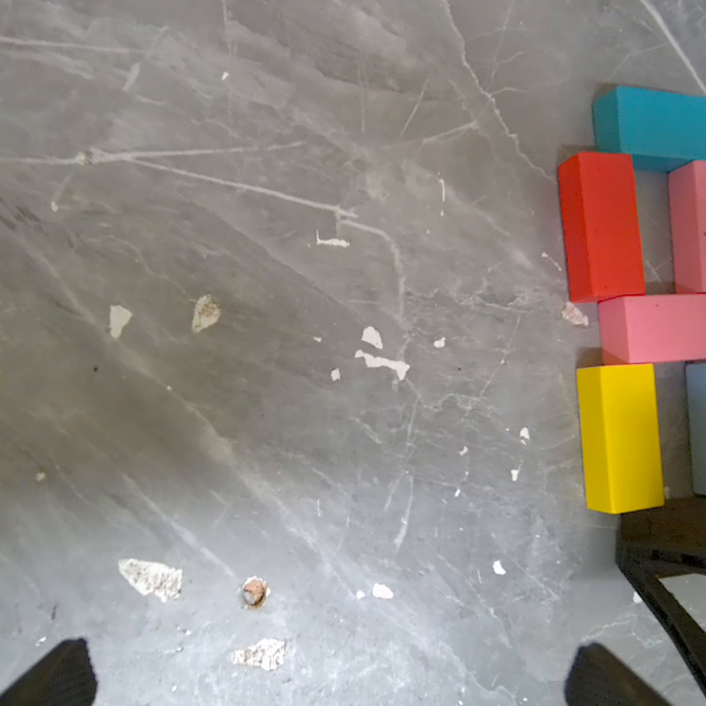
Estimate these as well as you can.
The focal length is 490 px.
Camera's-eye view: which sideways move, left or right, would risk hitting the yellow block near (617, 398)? right
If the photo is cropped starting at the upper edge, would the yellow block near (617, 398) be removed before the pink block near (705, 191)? no
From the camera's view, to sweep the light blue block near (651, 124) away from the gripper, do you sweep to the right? yes
